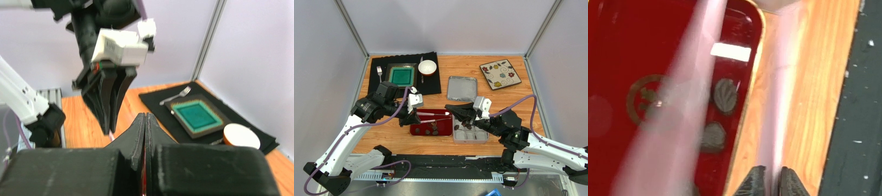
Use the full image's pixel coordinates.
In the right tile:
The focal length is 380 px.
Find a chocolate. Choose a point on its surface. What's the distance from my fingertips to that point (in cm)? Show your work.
Where the fingertips would meet: at (772, 178), depth ~ 14.9 cm
Chocolate: at (726, 94), depth ~ 36.4 cm
Ahead = object depth - fingertip depth = 36.4 - 14.9 = 21.5 cm
Right of the fingertips ~ -4.5 cm
Down from the fingertips ~ -5.3 cm
Straight-line distance = sqrt(ahead**2 + right**2 + down**2) = sqrt(21.5**2 + (-4.5)**2 + (-5.3)**2) = 22.6 cm
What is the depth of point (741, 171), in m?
0.379
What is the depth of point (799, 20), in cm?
39.3
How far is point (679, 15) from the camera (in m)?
0.373
